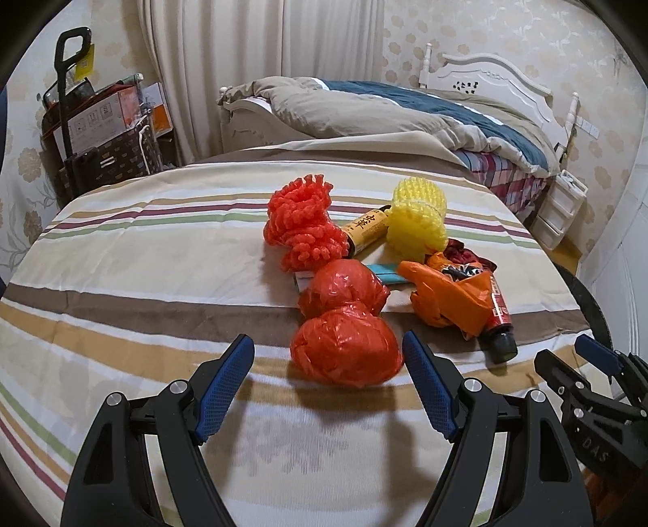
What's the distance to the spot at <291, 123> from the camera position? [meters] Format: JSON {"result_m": 0.544}
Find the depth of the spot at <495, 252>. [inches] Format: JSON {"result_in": 8.2}
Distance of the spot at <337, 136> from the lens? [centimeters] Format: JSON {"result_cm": 44.3}
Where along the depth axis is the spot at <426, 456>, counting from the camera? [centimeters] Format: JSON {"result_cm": 9.6}
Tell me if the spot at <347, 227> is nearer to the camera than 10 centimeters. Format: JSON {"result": false}
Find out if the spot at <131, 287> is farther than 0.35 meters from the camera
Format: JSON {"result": false}
